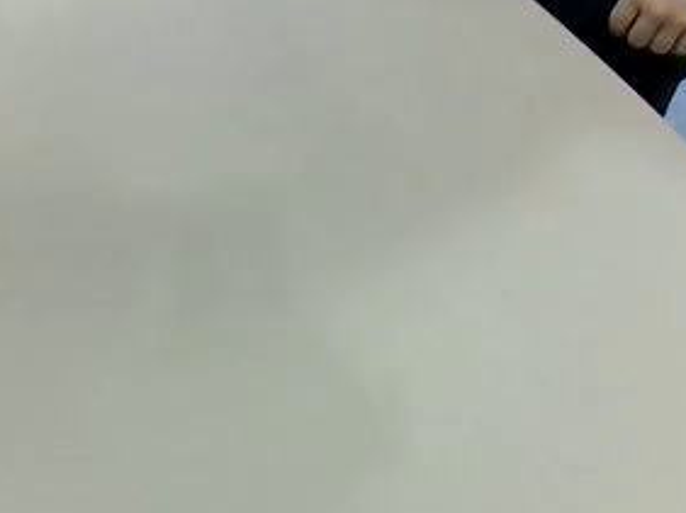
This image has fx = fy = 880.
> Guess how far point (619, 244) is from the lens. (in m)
approx. 0.51 m
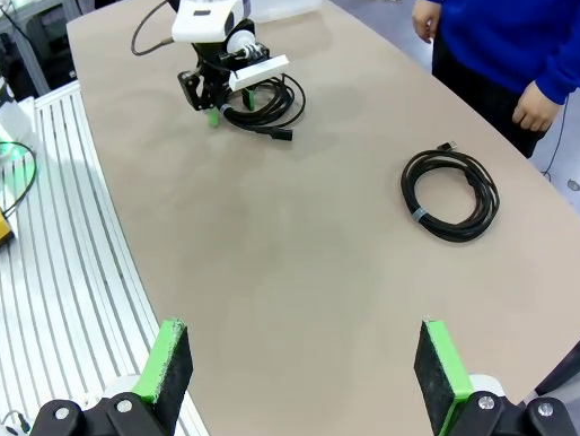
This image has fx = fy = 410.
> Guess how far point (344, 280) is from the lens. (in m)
approx. 0.47 m
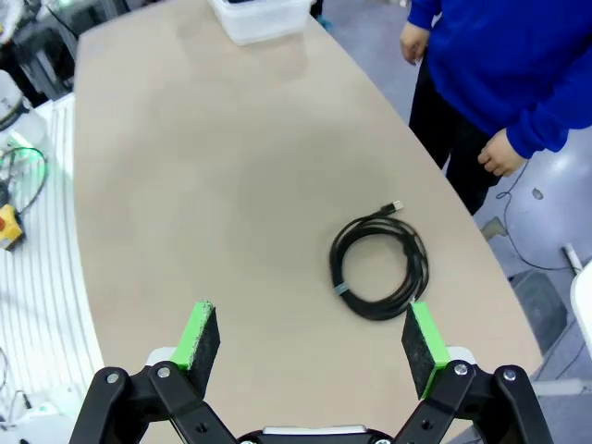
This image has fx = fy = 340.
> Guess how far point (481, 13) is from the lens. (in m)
approx. 0.46 m
